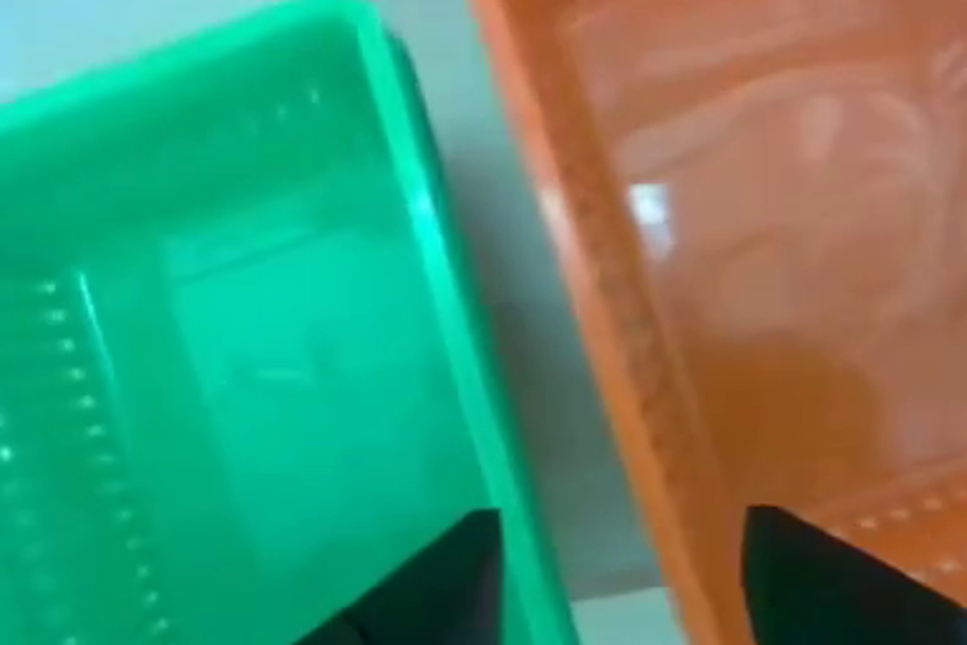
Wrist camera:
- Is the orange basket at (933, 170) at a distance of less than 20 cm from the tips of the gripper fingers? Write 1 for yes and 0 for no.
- 1
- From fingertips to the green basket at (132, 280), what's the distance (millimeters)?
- 156 mm
